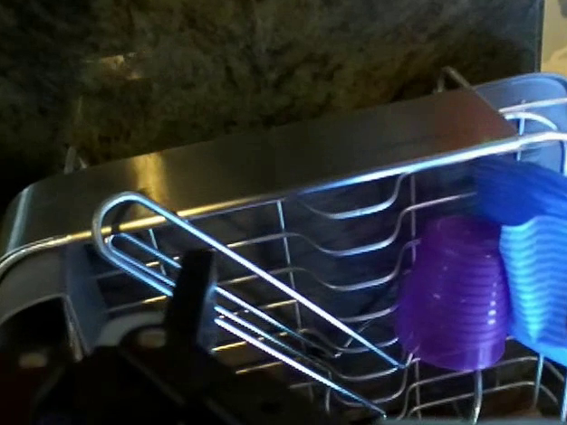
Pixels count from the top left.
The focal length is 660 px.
[request] Tell me if the purple cup would slide into a 15 cm opening without touching the sides. (Y/N)
[reply] Y
[request] How far do you reckon the purple cup at (456,296) is from the dish rack at (262,160)? Report lengths in cm. Answer in a sentence.
[reply] I'd say 15.8 cm.
[request] What's the span of the purple cup along its longest direction? Report lengths in cm. Tell me briefly.
[reply] Probably 10.1 cm.
[request] Give the depth of the dish rack relative to the camera. Report lengths in cm. Tell me briefly.
[reply] Roughly 36.7 cm.
[request] How much distance separates the camera from the purple cup? Report lengths in cm. Tell me briefly.
[reply] Approximately 42.3 cm.
